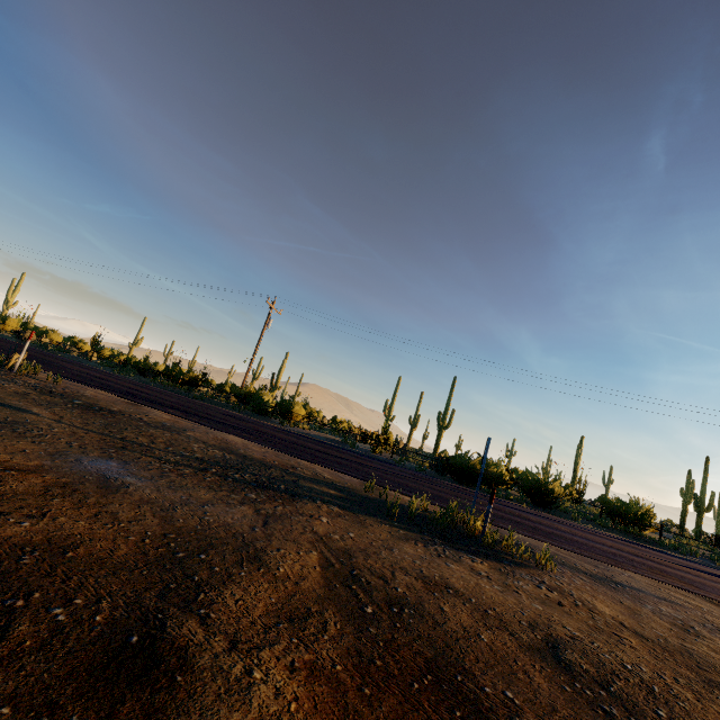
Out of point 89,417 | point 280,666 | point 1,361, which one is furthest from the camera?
point 1,361

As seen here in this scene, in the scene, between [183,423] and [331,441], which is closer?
[183,423]

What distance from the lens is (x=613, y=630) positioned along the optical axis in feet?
13.5

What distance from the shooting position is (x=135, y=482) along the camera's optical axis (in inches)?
167

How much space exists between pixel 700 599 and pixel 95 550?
10.2m

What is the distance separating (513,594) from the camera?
433 cm

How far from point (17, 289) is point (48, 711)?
233ft

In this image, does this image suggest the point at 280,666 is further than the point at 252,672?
Yes

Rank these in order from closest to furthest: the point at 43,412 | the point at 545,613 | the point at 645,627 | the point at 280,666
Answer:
the point at 280,666 < the point at 545,613 < the point at 645,627 < the point at 43,412

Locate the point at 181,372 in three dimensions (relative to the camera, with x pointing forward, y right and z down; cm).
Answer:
(2475, -1226, 89)

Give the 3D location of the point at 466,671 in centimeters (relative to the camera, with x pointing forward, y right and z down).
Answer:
(254, 75, 219)

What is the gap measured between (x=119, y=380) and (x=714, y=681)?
20148 millimetres

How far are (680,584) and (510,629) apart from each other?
7.16 m

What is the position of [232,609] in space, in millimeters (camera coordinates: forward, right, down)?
(2414, -856, 1671)

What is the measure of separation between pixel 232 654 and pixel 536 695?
2112 mm

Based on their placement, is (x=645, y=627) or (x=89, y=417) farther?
(x=89, y=417)

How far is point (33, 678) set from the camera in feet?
5.14

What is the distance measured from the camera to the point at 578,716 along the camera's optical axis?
2.43 m

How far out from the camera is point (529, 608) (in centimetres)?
401

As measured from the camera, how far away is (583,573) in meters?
6.20

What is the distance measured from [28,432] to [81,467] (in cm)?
138

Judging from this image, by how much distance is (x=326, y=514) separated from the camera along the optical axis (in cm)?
521

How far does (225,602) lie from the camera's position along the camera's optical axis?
246cm
